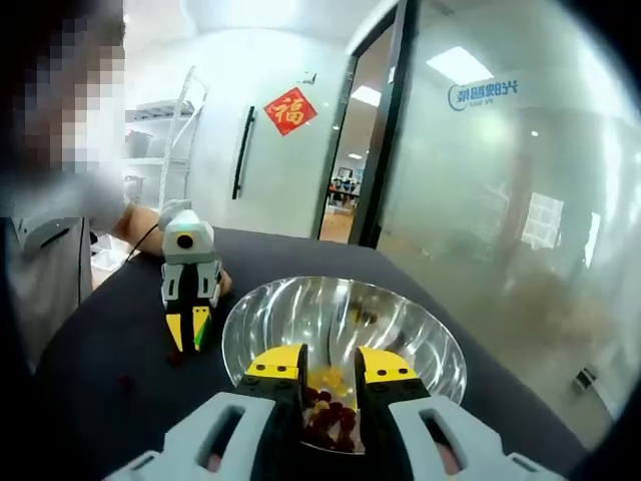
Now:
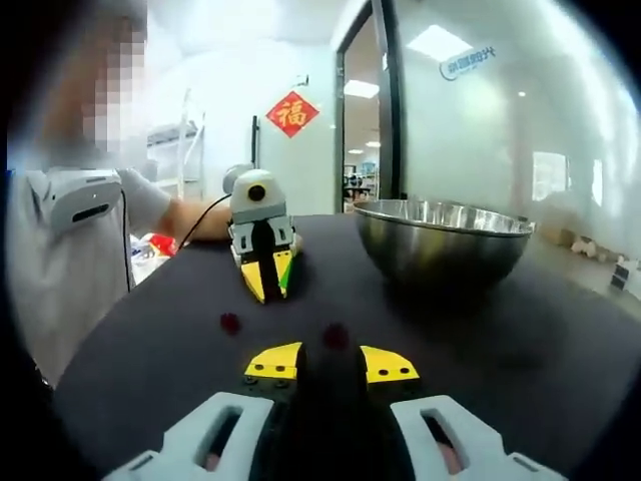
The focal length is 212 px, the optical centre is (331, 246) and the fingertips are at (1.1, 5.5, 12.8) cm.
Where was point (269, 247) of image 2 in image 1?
[192, 298]
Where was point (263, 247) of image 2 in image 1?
[187, 297]
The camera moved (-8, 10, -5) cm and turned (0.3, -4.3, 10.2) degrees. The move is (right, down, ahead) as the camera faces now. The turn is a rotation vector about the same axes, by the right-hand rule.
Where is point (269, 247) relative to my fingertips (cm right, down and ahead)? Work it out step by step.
Match in image 1: (192, 298)
Lens distortion: too large to triangulate
Depth ≈ 27.8 cm
Right of the camera = (x - centre x) × depth / focal length = (269 - 331) × 27.8 / 212 = -8.1 cm
Down from the camera = (y - centre y) × depth / focal length = (247 - 246) × 27.8 / 212 = 0.1 cm
Offset = (right, down, depth) - fingertips = (-8.1, 0.1, 27.8) - (1.1, 5.5, 12.8) = (-9.2, -5.4, 15.0) cm
Between the fingers? no
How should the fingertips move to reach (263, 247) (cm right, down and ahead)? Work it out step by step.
Match in image 1: (187, 297)
Lens distortion: too large to triangulate
Depth ≈ 27.8 cm
Right of the camera ≈ -9.1 cm
Down from the camera ≈ 0.1 cm
Offset = (right, down, depth) - fingertips = (-9.1, 0.1, 27.8) - (1.1, 5.5, 12.8) = (-10.2, -5.4, 15.0) cm
Between the fingers? no
